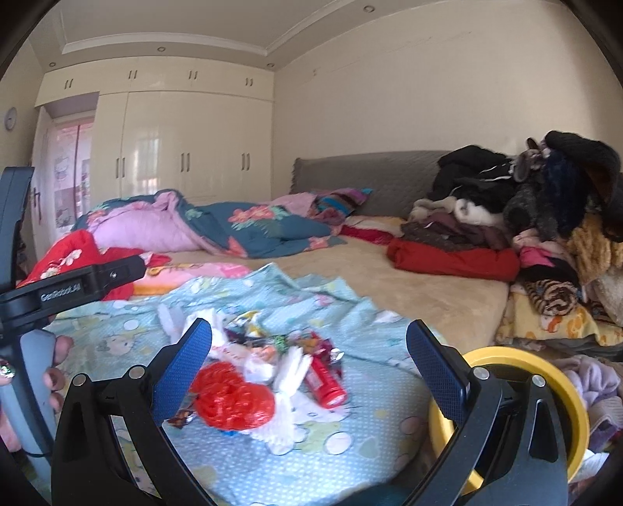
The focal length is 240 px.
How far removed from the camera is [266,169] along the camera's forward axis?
3091 millimetres

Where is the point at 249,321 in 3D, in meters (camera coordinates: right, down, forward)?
(-0.109, 0.118, 0.407)

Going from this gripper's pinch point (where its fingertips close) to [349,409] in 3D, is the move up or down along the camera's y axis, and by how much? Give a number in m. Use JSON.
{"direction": "down", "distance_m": 0.153}

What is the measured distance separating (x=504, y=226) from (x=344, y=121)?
186.7cm

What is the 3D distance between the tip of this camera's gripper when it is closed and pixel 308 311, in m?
0.374

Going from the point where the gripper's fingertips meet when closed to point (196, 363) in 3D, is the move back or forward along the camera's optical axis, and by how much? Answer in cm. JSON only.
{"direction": "back", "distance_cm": 3.5}

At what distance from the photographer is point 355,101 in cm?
192.1

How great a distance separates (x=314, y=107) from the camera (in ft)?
7.689

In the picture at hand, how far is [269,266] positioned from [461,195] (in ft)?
2.841

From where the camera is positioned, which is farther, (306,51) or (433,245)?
(306,51)

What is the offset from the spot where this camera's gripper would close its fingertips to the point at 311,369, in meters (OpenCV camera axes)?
(0.001, 0.116, 0.164)

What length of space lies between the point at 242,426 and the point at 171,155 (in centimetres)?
289.6

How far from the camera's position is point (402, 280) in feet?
2.365

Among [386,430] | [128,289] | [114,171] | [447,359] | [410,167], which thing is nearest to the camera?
[447,359]

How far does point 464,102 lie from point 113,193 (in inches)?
133.14

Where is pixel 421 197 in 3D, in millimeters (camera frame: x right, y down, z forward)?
(734, -384, 1418)

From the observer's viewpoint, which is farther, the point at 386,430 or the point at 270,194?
the point at 270,194

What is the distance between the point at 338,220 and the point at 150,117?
247.8cm

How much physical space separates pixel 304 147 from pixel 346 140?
0.639 meters

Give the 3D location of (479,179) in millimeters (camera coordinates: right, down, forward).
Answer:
(724, -324, 793)

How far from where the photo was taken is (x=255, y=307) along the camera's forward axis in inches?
19.91

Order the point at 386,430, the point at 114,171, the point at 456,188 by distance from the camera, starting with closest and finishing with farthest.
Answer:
the point at 386,430 < the point at 456,188 < the point at 114,171

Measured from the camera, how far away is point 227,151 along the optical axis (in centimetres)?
267.8

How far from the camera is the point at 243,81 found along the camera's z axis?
2.523 m

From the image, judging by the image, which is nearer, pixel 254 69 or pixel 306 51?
pixel 306 51

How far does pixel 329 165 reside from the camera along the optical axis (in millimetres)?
2084

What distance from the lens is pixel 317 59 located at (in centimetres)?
212.0
